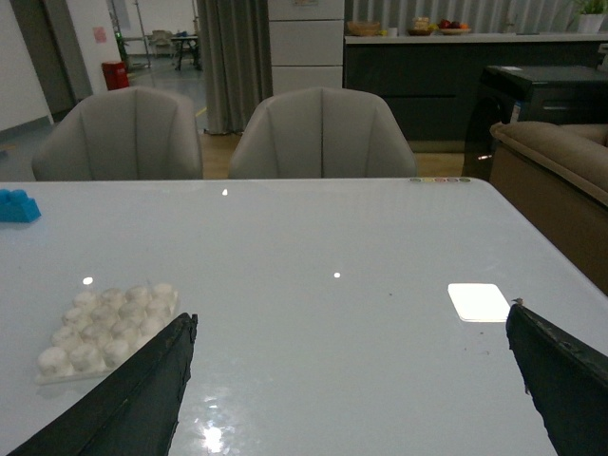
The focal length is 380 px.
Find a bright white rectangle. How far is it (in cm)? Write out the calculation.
Location: (478, 301)
Edge pixels: (453, 302), (506, 302)
Span in the image = 506 - 453 = 53 px
True span ~ 7.2 cm
Distance = focal length * true span / span in the image = 380 * 7.2 / 53 = 51.6 cm
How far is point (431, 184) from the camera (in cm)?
86.0
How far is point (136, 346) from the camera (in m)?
0.403
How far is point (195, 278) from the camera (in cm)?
55.6
